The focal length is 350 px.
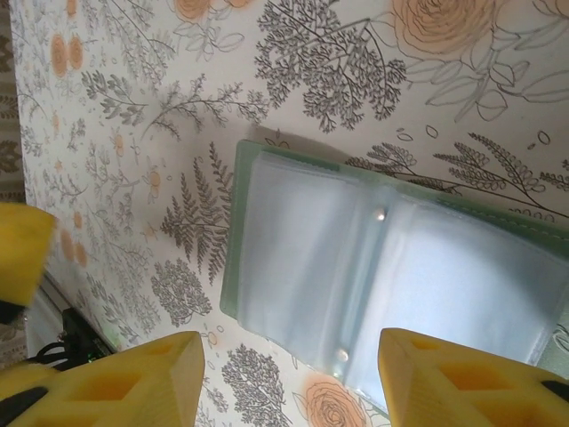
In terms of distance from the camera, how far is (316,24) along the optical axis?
0.15m

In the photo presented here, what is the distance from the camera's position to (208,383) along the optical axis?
25.2cm

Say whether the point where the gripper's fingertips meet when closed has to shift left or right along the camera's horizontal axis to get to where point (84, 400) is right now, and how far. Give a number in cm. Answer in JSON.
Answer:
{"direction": "left", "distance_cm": 3.9}

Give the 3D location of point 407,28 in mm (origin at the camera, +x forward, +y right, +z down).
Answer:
(129, 45, -69)

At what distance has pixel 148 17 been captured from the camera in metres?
0.23

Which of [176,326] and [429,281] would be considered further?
[176,326]

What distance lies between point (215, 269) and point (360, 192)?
117 millimetres

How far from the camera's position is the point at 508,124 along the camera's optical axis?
11.3 cm

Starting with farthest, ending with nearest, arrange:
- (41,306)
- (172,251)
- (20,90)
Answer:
1. (41,306)
2. (20,90)
3. (172,251)

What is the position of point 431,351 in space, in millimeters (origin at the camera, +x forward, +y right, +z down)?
(75, 31, 30)

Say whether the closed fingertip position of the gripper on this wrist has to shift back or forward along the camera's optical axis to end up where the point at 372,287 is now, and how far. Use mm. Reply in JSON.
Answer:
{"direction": "forward", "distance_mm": 61}

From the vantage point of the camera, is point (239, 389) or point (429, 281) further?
point (239, 389)

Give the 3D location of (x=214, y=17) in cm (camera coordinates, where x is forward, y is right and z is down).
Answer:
(19.2, -4.0, -10.9)

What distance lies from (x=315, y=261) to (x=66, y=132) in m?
0.32

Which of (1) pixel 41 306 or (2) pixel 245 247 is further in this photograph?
(1) pixel 41 306

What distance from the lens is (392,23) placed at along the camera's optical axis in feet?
0.43

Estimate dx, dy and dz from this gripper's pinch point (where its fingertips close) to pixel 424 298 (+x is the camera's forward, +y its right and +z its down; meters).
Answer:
(0.047, 0.054, -0.001)

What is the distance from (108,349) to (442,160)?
0.38 metres

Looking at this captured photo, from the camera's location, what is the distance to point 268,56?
17.2 centimetres

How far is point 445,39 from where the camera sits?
0.398ft

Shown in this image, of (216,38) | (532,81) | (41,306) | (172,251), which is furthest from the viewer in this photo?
(41,306)

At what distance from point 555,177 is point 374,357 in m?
0.10

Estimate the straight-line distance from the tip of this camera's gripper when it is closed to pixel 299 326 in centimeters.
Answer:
9.6

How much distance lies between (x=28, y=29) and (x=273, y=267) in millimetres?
399

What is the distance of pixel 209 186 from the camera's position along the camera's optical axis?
217 mm

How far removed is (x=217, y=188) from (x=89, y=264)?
0.24m

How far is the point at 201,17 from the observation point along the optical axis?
7.82 inches
